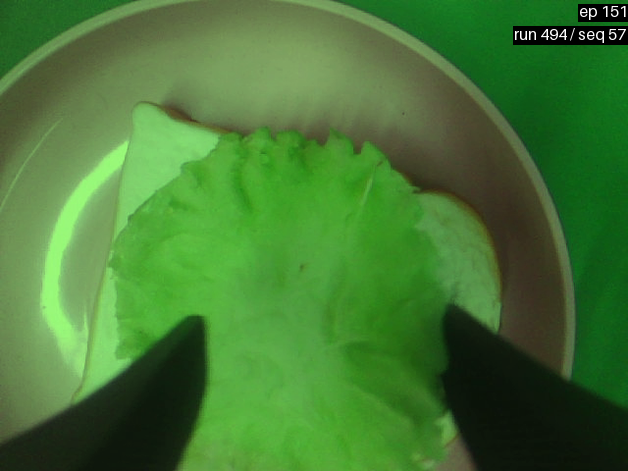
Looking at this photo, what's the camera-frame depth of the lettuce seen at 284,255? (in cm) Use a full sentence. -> The camera is separated from the lettuce seen at 284,255 by 15.2cm.
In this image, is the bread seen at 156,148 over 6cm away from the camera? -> yes
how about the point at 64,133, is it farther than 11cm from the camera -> yes
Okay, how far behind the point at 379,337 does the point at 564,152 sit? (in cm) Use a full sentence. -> Relative to the point at 379,337, the point at 564,152 is further back by 3.8cm.
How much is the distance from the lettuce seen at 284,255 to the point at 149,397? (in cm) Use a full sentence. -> Measured in 3D, the distance from the lettuce seen at 284,255 to the point at 149,397 is 7.3cm.
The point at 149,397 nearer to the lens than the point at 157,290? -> yes
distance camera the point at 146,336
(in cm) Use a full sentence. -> The range from the camera to the point at 146,336 is 15.3cm.
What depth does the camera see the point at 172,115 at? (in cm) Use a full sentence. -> From where the picture was taken, the point at 172,115 is about 15.9cm away.
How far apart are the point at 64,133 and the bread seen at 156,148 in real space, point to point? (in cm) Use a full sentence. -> Going straight from the point at 64,133 to the bread seen at 156,148 covers 3.4cm.
